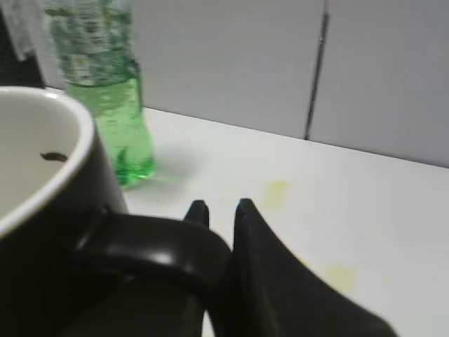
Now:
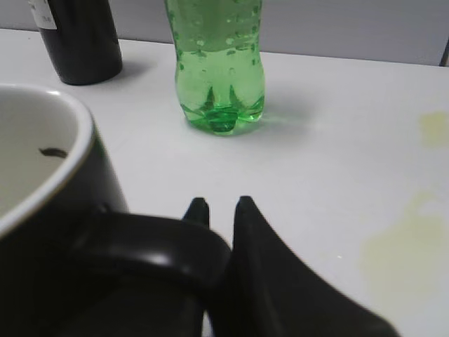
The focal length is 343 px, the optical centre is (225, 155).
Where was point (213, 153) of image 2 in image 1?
hidden
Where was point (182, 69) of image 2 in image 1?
hidden
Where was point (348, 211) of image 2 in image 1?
hidden
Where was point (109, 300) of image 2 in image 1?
on the gripper
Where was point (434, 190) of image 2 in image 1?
hidden
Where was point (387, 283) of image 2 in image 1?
hidden
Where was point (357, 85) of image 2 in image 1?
[238, 151]
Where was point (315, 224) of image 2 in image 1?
hidden
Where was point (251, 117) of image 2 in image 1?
[143, 175]
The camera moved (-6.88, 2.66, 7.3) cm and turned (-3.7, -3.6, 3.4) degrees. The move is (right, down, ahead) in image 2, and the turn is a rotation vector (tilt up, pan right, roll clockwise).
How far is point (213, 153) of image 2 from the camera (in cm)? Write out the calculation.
Match in image 1: hidden, so can't triangulate
Depth by eye ≈ 21.2 cm
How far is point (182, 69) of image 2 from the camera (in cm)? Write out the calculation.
Match in image 1: hidden, so can't triangulate
Depth by eye ≈ 21.0 cm
